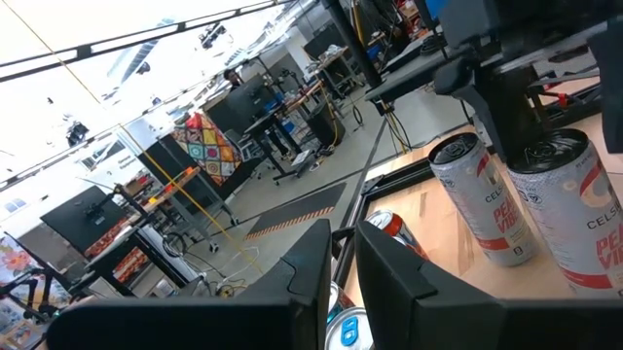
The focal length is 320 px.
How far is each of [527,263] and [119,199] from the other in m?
3.58

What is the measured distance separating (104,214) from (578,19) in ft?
11.27

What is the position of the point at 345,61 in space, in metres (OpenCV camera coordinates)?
(0.518, -1.954, 5.284)

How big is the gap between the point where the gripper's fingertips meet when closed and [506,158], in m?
0.22

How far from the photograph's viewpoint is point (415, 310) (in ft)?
0.19

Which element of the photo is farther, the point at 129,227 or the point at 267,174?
the point at 267,174

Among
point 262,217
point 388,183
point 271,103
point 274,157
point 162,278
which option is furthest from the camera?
point 274,157

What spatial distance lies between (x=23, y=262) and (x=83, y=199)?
28.54 inches

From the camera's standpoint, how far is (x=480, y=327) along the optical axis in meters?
0.04

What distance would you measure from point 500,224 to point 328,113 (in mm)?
4423

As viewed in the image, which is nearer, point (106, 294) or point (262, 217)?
point (106, 294)

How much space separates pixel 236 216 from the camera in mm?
4770

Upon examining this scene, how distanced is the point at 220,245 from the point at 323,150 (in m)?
1.91

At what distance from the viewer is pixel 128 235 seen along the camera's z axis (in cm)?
287.2

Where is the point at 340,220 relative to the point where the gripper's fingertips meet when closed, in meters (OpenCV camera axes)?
(0.211, 0.341, 2.583)

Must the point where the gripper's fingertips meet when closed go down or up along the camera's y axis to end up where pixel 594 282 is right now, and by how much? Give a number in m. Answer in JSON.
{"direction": "down", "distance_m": 0.068}

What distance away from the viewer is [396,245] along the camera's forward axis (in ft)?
0.27

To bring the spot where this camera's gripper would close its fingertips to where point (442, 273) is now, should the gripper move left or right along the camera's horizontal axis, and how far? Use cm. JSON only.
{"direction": "right", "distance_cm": 1.7}

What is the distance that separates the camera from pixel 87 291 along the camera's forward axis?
272.2cm

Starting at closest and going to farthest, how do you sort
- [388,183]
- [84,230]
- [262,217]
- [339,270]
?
1. [339,270]
2. [388,183]
3. [84,230]
4. [262,217]

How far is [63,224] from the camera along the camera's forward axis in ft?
8.35

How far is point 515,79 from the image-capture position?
0.913 ft

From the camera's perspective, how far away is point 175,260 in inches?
128.54

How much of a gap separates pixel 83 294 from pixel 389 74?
3.03 meters

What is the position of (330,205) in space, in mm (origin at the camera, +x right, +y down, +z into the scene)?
(156, 266, 3038)

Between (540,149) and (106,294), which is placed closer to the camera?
(540,149)

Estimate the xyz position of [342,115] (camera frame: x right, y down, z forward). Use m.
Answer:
(0.457, -1.029, 5.171)
